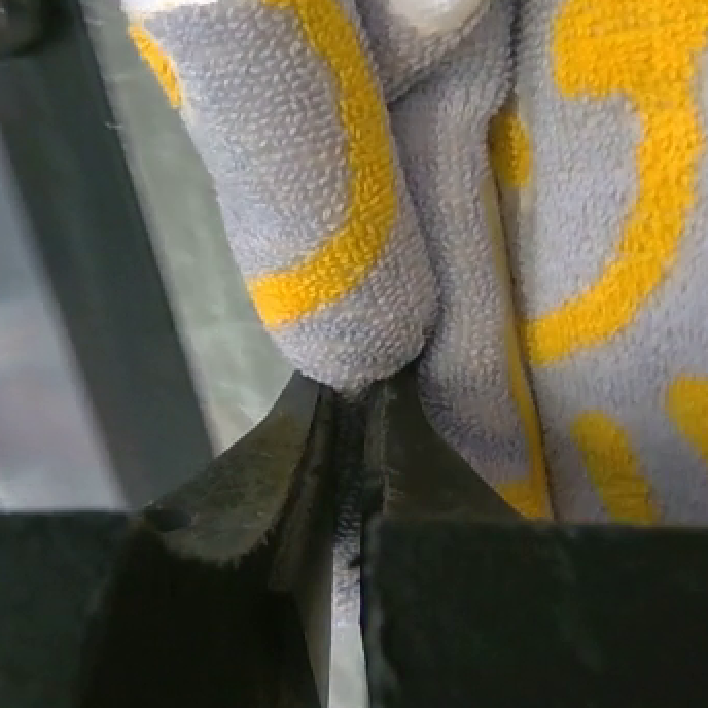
Q1. Verify: TCP axis passes within 5 centimeters of the towel at (x=604, y=95). Write 1 for yes and 0 for no.
A1. 0

